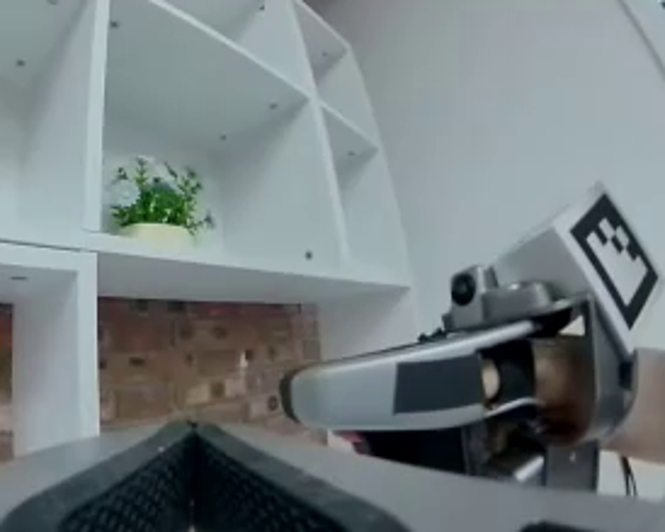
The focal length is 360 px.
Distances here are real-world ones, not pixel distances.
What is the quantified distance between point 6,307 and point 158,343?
0.28 metres

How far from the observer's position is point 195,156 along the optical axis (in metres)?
0.66

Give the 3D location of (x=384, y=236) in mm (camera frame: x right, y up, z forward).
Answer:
(118, 64, 864)

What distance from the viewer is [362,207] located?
888 mm

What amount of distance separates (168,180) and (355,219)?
1.637ft

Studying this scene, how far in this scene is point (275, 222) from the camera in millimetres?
650

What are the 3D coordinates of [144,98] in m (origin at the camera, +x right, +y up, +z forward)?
(-0.288, 0.277, 0.501)

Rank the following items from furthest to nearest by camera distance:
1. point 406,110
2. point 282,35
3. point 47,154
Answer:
1. point 406,110
2. point 282,35
3. point 47,154

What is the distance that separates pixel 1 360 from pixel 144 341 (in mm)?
246

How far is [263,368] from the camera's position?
0.83 m

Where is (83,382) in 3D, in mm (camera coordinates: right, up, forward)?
(-165, -87, 209)

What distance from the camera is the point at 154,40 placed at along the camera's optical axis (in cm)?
39.7

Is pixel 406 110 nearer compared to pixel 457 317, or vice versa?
pixel 457 317

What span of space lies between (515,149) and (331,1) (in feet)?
3.15

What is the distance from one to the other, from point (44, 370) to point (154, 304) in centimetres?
36.1

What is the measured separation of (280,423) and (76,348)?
2.336 ft

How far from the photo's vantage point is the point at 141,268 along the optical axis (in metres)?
0.31

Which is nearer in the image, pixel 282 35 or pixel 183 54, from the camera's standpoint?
pixel 183 54

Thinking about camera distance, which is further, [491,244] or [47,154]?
[491,244]

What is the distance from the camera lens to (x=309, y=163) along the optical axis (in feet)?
2.05

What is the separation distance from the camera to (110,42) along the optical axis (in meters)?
0.37

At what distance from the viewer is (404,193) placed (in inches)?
47.14

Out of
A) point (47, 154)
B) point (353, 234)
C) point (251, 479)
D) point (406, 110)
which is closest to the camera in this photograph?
point (251, 479)
